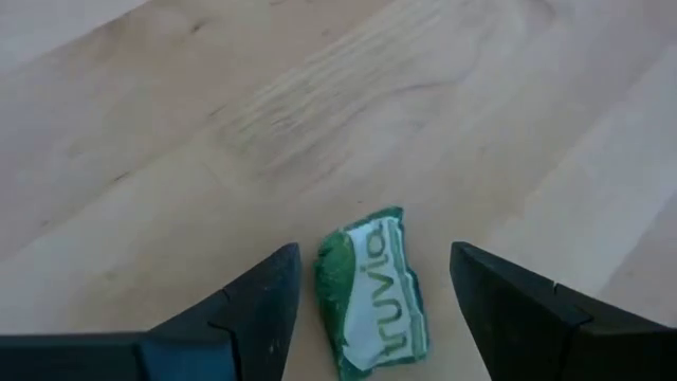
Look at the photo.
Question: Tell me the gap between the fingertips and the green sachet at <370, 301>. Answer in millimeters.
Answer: 16 mm.

